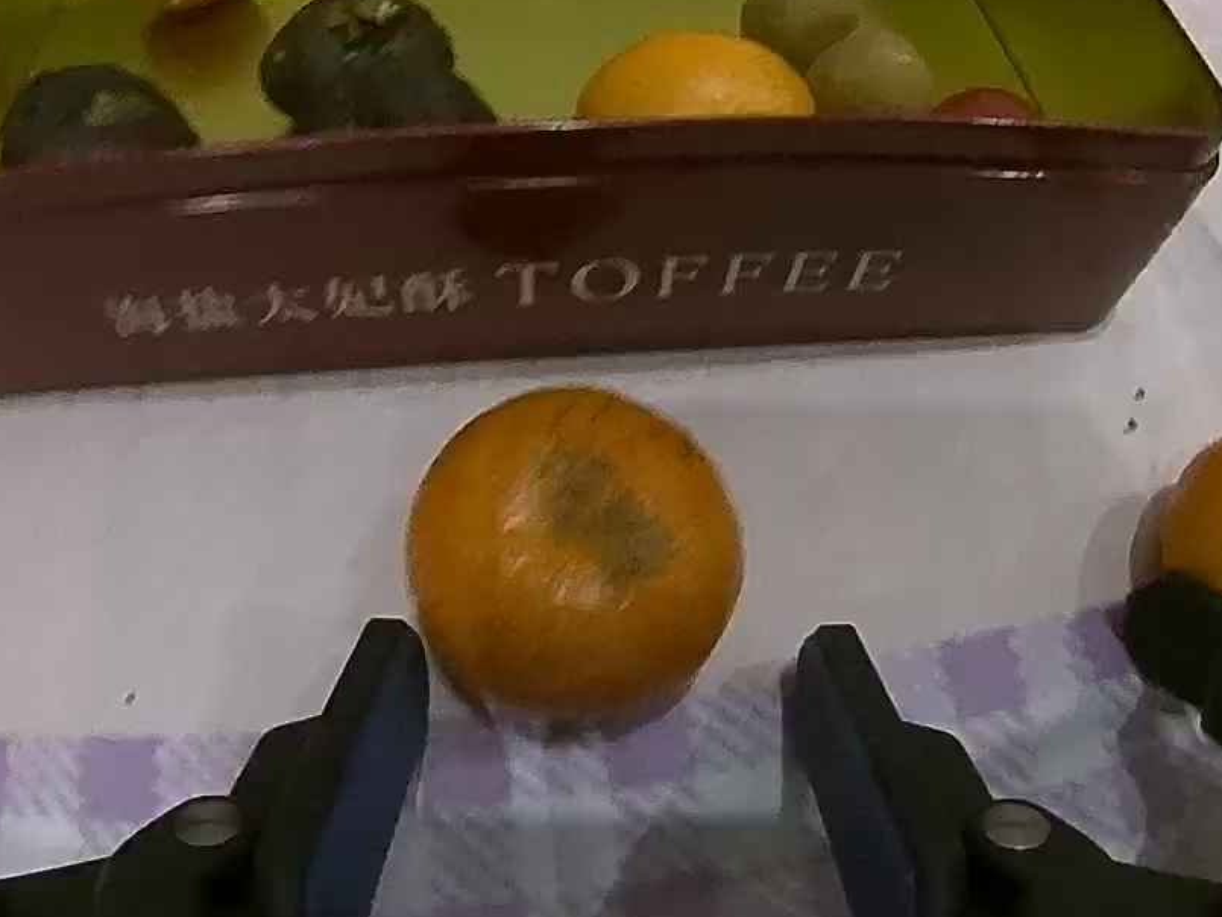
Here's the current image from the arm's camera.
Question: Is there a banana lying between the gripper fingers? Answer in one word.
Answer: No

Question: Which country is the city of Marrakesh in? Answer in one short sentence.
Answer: Marrakesh is in Morocco.

Question: What distance separates the tin at (510, 283) from the camera? Roughly is fine. Write numbers in words.
Answer: fourteen centimetres

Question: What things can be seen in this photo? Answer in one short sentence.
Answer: There is a dark red toffee box holding dark green, orange and other round items, an orange fruit with a grey patch, part of another orange item, a checked cloth and two gripper fingers.

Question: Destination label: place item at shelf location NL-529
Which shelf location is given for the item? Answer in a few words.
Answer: Shelf location NL-529

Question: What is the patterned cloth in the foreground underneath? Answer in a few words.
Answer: The gripper's two fingers

